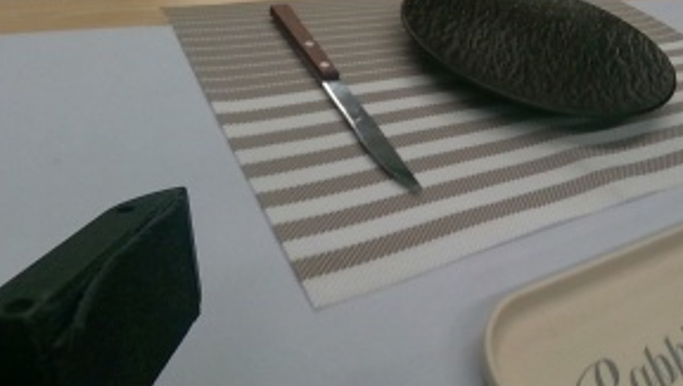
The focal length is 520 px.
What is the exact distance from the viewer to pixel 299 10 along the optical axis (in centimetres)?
41.3

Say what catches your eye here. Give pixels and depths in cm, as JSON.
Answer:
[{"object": "knife", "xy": [342, 110], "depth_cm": 31.0}]

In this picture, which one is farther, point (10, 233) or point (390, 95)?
point (390, 95)

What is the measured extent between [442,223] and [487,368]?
0.085 metres

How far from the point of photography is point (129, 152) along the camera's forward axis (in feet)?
0.887

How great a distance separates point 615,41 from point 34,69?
411 mm

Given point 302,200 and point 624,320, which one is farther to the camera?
point 302,200

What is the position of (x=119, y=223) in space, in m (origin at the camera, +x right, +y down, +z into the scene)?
(-0.032, 0.005, 0.078)

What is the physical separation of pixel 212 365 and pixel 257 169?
108 mm

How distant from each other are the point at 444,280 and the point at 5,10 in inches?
14.95

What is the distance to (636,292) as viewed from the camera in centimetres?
22.6

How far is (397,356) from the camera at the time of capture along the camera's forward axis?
7.79 inches

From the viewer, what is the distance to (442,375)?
0.193 meters

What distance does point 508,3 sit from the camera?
430 mm

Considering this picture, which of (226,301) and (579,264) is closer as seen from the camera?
(226,301)

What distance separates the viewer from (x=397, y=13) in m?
0.430

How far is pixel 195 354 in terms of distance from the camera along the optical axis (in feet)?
0.636

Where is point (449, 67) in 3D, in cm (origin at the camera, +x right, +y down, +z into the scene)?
(7.0, -8.1, 32.5)
